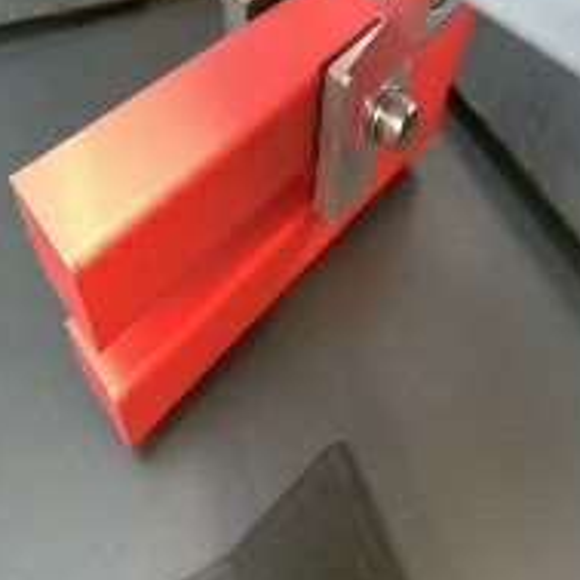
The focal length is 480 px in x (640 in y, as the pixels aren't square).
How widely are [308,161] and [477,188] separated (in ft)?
0.32

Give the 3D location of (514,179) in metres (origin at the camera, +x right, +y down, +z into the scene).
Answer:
(0.094, -0.035, 0.204)

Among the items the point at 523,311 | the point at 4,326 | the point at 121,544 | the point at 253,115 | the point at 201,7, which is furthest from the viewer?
the point at 201,7

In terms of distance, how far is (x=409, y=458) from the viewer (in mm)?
149

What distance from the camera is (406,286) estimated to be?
0.18 m

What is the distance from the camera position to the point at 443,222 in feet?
0.63

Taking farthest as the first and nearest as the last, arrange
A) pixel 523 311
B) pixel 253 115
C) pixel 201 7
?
pixel 201 7
pixel 523 311
pixel 253 115

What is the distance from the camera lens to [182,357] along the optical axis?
0.13 meters

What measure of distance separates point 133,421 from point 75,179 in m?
0.06

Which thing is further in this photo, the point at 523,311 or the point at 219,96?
the point at 523,311

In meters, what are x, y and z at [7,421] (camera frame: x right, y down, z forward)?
(-0.085, 0.030, 0.143)

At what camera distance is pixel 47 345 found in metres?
0.15

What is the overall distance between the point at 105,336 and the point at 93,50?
162 mm

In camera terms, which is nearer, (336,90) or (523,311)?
(336,90)

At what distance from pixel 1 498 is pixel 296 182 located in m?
0.11

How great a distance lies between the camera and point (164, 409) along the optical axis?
0.14 m

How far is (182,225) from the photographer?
106mm

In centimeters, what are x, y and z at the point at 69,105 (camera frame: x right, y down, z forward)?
(-9.8, -6.2, 20.6)

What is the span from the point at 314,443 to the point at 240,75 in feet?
0.27

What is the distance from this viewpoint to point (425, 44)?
0.496 ft

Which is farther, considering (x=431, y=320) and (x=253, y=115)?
(x=431, y=320)

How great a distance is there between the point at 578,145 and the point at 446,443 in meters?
0.10

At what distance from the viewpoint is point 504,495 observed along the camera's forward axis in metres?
0.15
